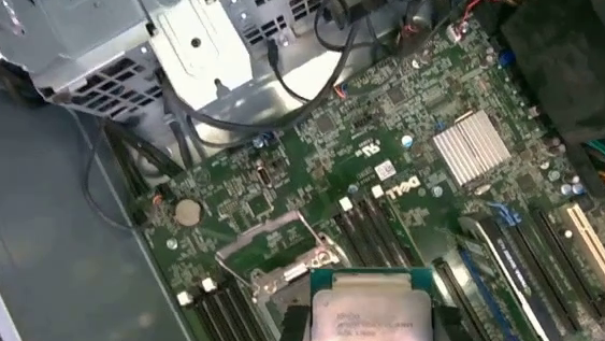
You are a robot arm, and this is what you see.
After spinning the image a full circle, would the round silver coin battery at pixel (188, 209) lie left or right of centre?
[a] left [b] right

a

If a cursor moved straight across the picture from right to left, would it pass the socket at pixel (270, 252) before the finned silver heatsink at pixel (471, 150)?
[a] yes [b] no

b

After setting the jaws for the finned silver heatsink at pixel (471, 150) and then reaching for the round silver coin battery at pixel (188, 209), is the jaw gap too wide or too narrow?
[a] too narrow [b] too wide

b

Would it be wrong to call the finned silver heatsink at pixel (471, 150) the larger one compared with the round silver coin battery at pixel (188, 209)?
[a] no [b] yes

a

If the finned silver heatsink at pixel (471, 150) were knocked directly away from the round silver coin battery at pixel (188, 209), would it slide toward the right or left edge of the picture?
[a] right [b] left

a

